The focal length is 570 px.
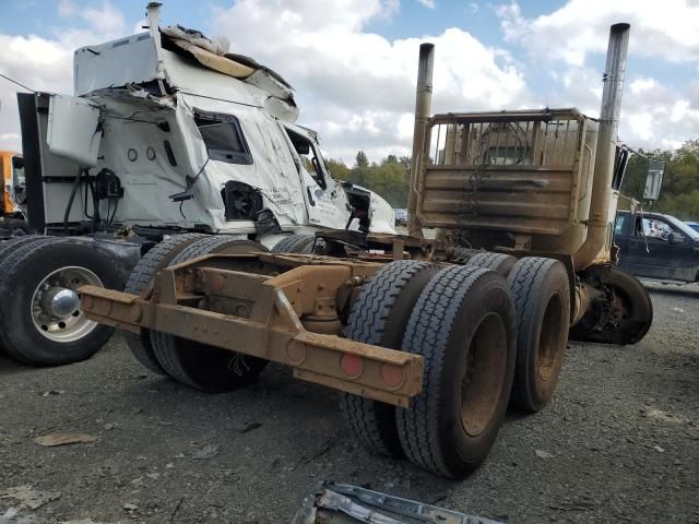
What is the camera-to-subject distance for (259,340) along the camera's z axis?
2.81 m

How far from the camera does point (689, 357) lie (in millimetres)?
6297

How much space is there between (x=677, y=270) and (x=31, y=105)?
12.0m

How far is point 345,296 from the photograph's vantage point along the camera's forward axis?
342 cm

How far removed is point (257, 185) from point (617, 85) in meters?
3.93

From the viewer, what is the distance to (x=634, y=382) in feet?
16.9

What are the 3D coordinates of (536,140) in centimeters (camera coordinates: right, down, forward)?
(178, -116, 541)

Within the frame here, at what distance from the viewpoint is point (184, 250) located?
155 inches

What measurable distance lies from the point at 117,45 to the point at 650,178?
5983 mm

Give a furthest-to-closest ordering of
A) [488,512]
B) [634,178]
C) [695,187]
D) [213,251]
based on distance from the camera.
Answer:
1. [695,187]
2. [634,178]
3. [213,251]
4. [488,512]

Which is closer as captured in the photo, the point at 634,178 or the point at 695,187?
the point at 634,178

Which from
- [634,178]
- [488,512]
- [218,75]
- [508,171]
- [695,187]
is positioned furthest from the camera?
[695,187]

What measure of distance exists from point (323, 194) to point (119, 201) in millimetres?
2604

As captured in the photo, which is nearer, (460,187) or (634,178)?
(460,187)

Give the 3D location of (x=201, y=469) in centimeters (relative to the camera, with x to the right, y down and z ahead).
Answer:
(-79, 111, 304)

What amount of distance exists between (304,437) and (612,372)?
11.2 ft

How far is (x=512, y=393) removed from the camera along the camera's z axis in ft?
12.8

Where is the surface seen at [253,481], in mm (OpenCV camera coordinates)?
(-493, 1135, 2938)

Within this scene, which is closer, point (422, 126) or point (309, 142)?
point (422, 126)

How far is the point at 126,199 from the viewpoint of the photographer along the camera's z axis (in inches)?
261

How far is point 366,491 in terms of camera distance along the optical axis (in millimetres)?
2484

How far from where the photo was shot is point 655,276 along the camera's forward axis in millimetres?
12133

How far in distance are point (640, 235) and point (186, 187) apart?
9657 mm
